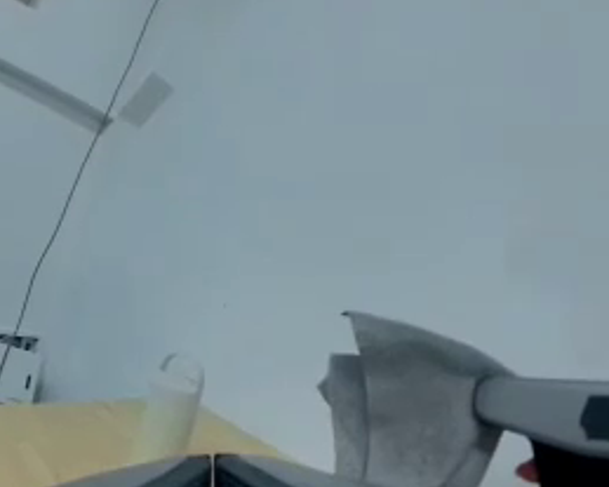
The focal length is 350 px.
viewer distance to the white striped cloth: No white striped cloth in view.
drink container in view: Yes.
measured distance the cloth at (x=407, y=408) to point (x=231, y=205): 28.7 inches.
